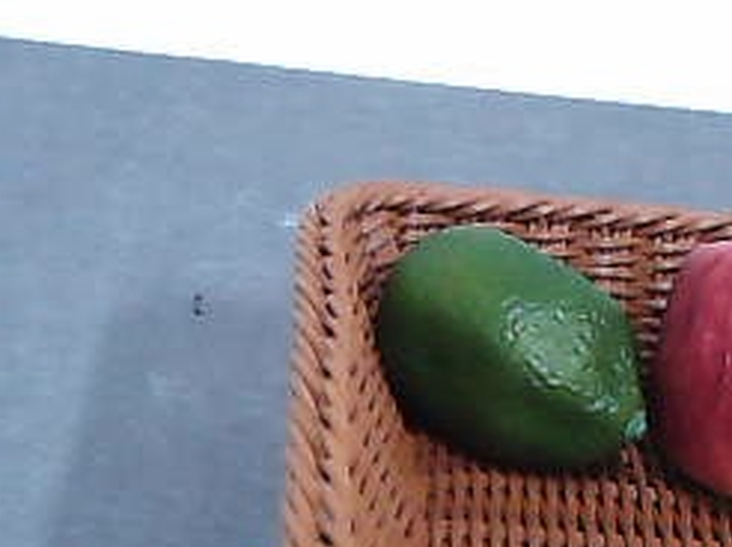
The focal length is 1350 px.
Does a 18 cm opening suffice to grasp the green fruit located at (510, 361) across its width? yes
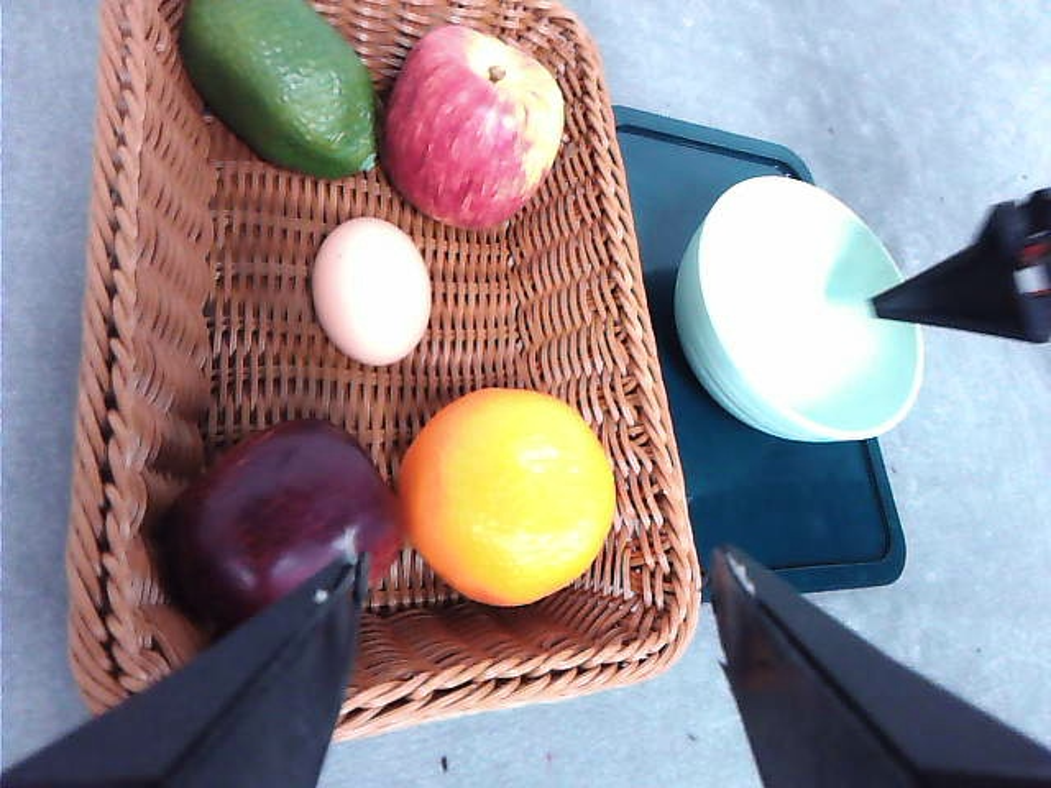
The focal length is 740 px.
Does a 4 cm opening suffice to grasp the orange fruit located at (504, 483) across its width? no
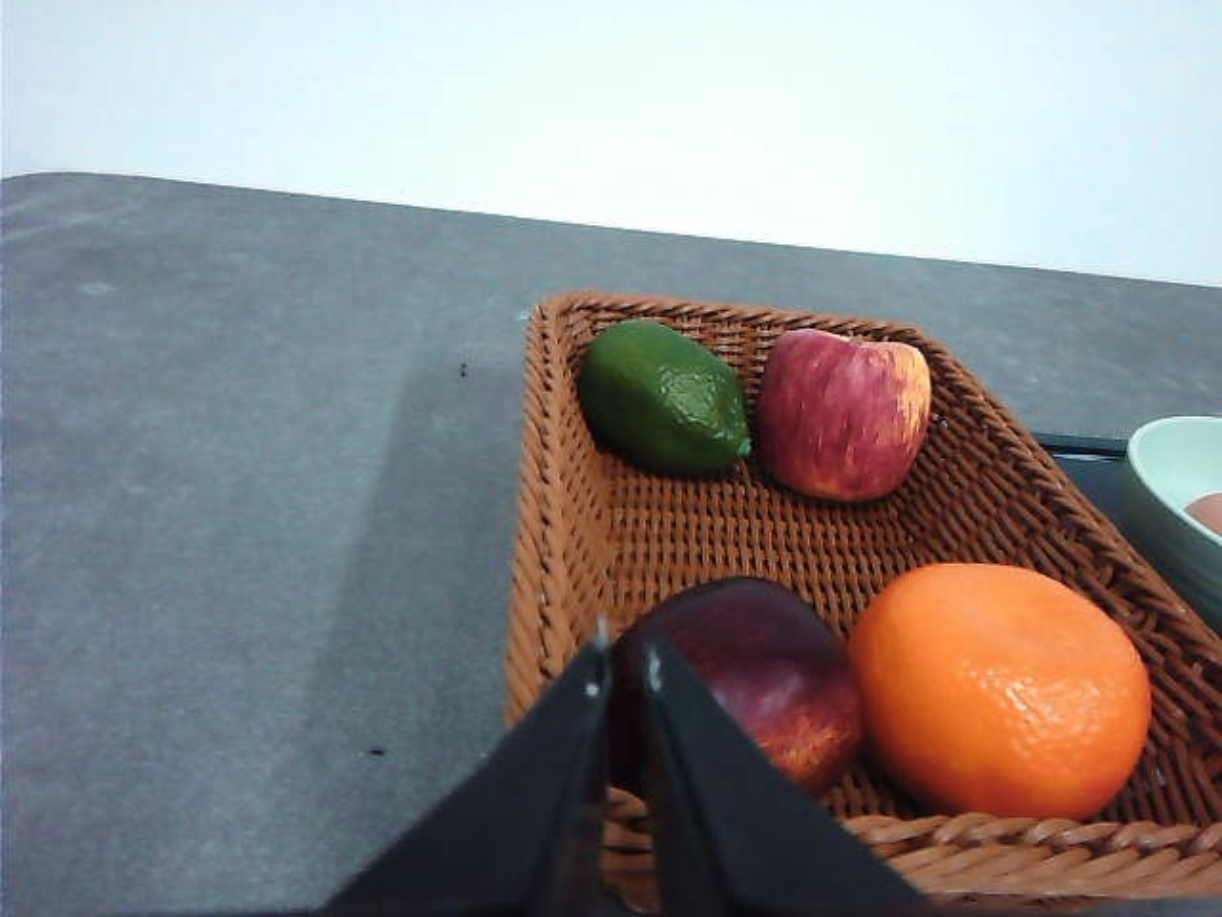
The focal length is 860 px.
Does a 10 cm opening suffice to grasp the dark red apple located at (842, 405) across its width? yes
